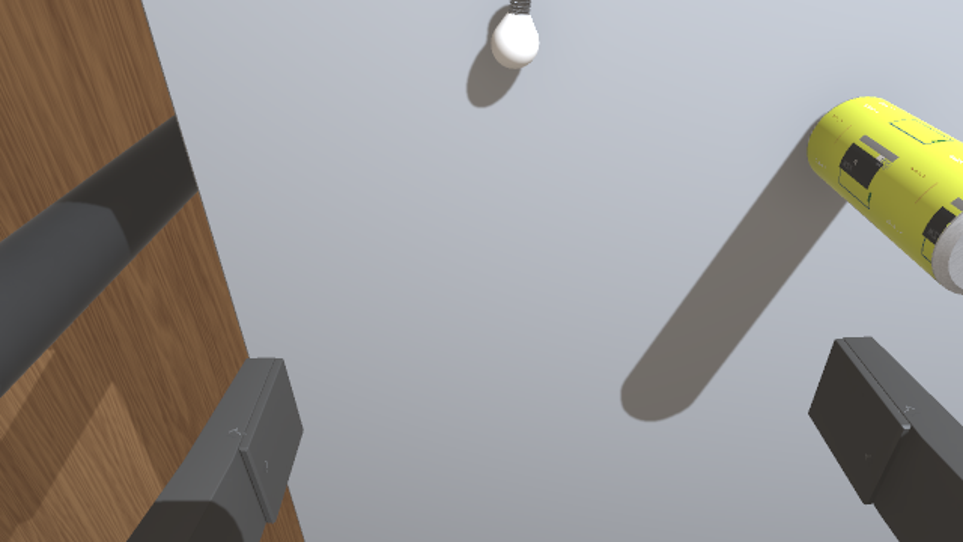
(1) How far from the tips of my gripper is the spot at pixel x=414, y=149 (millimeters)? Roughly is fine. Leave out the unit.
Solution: 300
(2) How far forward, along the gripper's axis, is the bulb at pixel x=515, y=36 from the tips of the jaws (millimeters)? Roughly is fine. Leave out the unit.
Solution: 261
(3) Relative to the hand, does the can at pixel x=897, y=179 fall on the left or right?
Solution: right
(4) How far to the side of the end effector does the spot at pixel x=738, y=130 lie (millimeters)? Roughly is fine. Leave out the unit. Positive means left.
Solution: -146
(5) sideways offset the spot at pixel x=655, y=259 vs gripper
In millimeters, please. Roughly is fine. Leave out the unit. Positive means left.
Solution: -110
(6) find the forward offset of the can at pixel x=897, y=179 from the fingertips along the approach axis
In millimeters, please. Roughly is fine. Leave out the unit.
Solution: 193
